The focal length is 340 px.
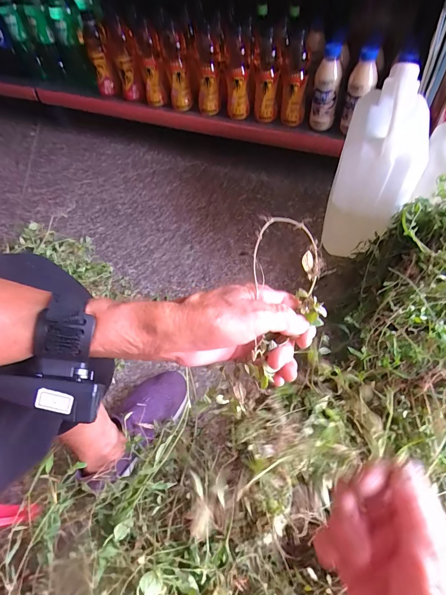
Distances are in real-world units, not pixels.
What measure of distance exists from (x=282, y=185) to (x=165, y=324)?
903 mm

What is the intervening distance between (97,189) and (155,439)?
2.675 ft

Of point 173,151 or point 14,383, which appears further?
point 173,151

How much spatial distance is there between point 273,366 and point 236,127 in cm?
91.7

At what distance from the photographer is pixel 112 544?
50.4 cm

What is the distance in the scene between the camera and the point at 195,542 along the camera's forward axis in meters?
0.525

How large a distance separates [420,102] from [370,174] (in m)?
0.204

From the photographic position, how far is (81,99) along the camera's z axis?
1.138 meters

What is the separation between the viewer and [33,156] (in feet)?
4.052

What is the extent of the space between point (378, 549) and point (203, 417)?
0.453 metres

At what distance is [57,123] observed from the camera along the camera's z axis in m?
1.238

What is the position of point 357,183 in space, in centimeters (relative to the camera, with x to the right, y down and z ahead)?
(27.9, -23.6, 70.8)

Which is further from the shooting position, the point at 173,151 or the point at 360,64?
the point at 173,151

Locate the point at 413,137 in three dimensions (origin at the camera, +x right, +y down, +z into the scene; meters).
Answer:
(0.365, -0.307, 0.655)

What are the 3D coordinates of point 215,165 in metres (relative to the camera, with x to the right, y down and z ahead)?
(-0.026, -0.435, 1.125)

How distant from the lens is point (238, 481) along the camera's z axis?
0.566 metres

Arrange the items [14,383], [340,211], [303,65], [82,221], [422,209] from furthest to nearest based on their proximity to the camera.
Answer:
1. [82,221]
2. [303,65]
3. [340,211]
4. [422,209]
5. [14,383]

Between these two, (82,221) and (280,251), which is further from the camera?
(82,221)

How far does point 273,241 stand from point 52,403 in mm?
750

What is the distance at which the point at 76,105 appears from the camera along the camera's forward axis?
1189mm

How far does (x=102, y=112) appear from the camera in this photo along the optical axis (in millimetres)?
1151

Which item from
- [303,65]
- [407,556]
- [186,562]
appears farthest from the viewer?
[303,65]

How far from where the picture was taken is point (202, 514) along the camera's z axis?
1.817 feet
